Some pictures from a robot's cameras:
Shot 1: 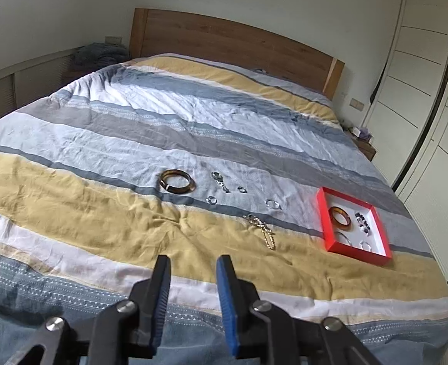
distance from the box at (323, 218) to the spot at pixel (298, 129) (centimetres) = 69.6
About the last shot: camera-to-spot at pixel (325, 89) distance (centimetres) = 189.3
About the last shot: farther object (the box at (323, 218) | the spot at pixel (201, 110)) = spot at pixel (201, 110)
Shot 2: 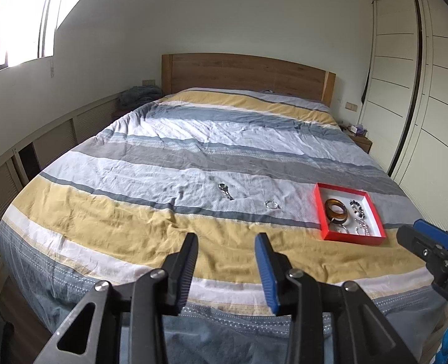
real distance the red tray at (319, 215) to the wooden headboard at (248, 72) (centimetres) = 170.4
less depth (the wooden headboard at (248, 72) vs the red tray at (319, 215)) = red tray
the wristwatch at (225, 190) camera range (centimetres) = 55.2
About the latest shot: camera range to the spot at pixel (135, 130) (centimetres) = 92.4
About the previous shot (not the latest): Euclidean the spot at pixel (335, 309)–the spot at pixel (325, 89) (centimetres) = 201.4
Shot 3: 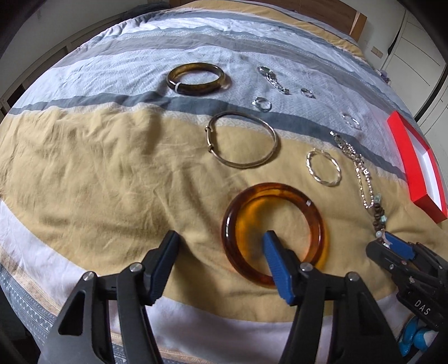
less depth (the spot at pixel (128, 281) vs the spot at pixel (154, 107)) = spot at pixel (128, 281)
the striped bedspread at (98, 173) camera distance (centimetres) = 12.1
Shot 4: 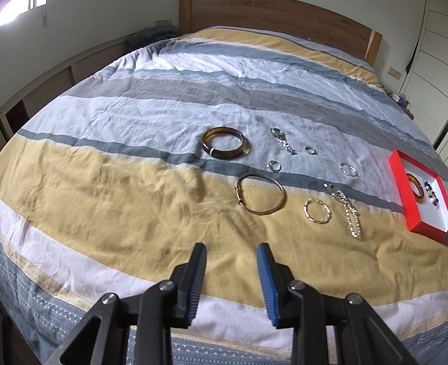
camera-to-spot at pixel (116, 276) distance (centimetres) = 17.0
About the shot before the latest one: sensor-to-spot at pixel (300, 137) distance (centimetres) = 15.7
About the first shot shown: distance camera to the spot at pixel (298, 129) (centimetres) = 114.5
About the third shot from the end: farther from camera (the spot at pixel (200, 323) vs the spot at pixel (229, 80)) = spot at pixel (229, 80)
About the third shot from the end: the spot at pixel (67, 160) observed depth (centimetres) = 59.5
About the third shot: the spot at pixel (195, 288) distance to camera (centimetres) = 9.3
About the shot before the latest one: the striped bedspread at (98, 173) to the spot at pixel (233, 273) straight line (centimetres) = 13.5
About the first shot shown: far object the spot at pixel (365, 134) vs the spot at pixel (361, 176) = spot at pixel (365, 134)
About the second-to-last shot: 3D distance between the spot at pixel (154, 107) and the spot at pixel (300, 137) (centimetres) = 15.5
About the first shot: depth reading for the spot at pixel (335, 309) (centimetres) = 34.6
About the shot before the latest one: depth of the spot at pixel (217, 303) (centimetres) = 8.9
